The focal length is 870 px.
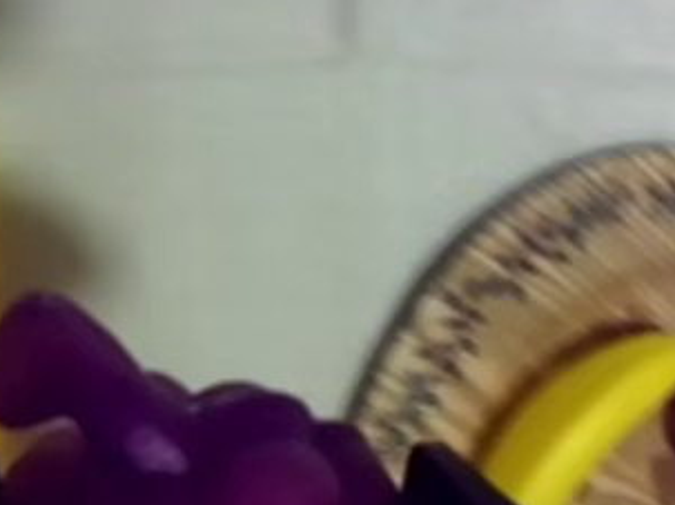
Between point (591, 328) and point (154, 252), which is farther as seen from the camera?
point (591, 328)

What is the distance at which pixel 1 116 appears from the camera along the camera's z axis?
0.310 metres

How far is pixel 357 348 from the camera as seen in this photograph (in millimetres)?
348

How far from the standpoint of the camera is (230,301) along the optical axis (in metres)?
0.335

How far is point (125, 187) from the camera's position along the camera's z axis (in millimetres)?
323

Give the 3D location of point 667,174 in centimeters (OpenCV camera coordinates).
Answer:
(14.9, -3.6, 36.7)

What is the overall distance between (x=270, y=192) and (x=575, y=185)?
0.425 ft

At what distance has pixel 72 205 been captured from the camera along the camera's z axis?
319 mm

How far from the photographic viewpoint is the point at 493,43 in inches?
14.01

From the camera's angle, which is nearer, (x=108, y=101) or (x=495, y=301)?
(x=108, y=101)

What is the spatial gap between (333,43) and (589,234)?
0.135 m

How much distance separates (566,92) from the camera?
36.5 cm

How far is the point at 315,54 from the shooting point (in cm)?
33.8

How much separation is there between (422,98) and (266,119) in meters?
0.065

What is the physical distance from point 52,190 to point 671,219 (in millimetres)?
267

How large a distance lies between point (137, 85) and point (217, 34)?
0.123 ft

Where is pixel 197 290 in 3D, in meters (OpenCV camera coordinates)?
(-0.054, 0.015, 0.332)

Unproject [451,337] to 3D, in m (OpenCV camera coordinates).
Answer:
(0.046, 0.034, 0.348)

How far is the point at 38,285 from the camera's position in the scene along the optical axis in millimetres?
317

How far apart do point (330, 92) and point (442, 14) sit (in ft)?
0.197

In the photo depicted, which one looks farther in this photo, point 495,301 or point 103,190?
point 495,301
